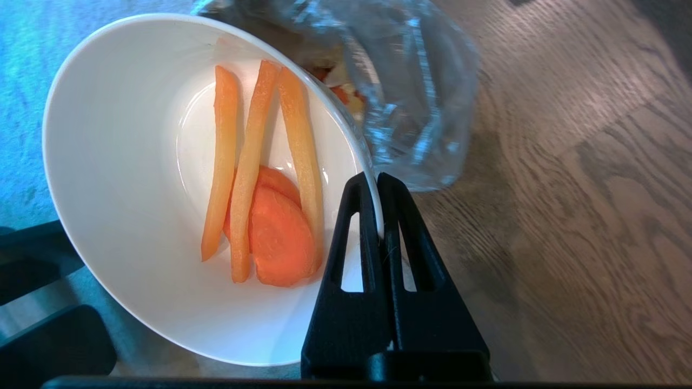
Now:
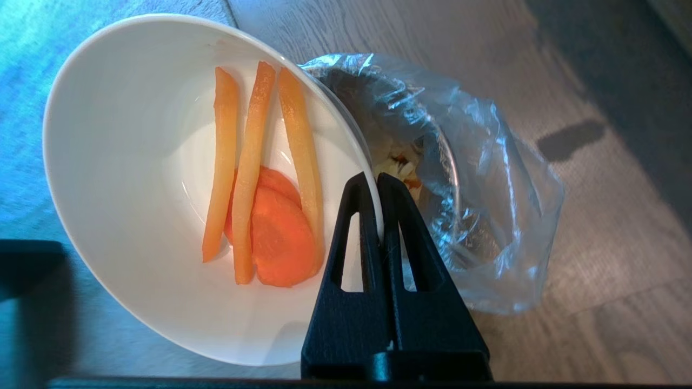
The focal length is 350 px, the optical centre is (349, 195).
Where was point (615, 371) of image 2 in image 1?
[600, 196]
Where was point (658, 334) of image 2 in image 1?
[639, 153]
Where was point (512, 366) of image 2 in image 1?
[509, 214]
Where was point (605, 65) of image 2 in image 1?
out of view
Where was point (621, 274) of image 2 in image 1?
[602, 105]
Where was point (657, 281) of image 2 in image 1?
[637, 103]
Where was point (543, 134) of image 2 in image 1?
out of view
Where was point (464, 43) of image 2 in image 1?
out of view
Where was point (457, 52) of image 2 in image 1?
out of view
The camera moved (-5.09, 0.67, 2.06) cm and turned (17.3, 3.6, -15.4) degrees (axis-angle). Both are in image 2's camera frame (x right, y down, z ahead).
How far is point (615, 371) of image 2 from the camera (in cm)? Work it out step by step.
In image 1: (600, 196)
Lens distortion: small
Corrected for the turn = (600, 196) rotated by (-17.3, -3.6, 15.4) degrees = (562, 369)
Disparity in x = 562 - 615 = -53 px
Pixels from centre = 562 - 349 = 213 px
Depth = (focal length * move right - pixels from centre * move ahead) / disparity = (350 * (-5.09) - 213 * 2.06) / (-53) = (-1781.5 - 438.78) / (-53) = -2220.28 / (-53) = 41.9 cm
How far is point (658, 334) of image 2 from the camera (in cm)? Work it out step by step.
In image 1: (639, 153)
Lens distortion: small
Corrected for the turn = (639, 153) rotated by (-17.3, -3.6, 15.4) degrees = (602, 334)
Disparity in x = 602 - 658 = -56 px
Pixels from centre = 602 - 349 = 253 px
Depth = (focal length * move right - pixels from centre * move ahead) / disparity = (350 * (-5.09) - 253 * 2.06) / (-56) = (-1781.5 - 521.18) / (-56) = -2302.68 / (-56) = 41.1 cm
